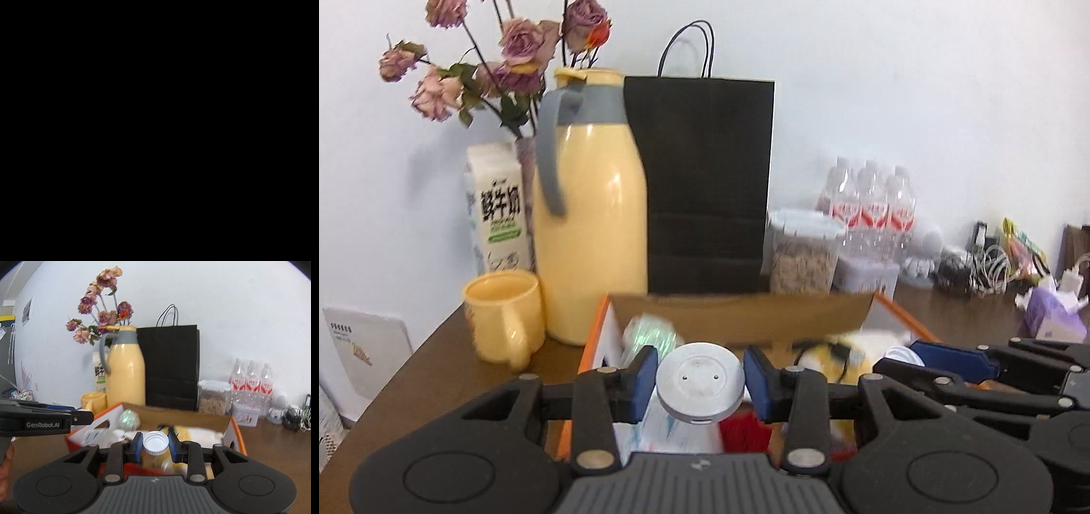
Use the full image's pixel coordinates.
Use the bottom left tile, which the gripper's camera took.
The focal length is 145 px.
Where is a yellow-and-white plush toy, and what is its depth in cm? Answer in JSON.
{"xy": [198, 433], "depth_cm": 24.5}
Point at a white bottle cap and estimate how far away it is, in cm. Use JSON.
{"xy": [155, 443], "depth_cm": 12.6}
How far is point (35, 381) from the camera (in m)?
1.20
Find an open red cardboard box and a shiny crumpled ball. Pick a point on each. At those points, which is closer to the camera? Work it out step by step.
Open red cardboard box: pixel (236, 437), depth: about 26.1 cm
Shiny crumpled ball: pixel (127, 418), depth: about 37.9 cm
Comparison: 26.1 < 37.9
Closer to the camera: open red cardboard box
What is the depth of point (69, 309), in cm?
75.8
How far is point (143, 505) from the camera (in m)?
0.04
